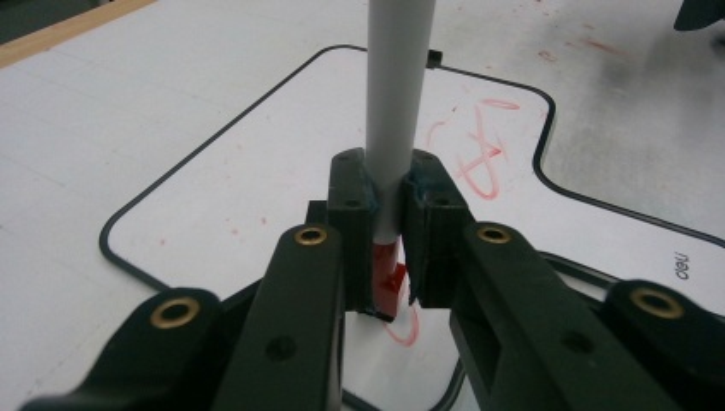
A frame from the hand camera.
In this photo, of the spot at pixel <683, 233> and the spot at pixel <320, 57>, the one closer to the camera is the spot at pixel <683, 233>.
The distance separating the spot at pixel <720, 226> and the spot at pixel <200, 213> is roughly 9.0 inches.
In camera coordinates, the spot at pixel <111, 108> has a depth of 9.1 inches.
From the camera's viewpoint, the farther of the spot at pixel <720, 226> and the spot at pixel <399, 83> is the spot at pixel <720, 226>.
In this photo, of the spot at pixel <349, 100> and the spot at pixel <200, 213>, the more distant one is the spot at pixel <349, 100>.
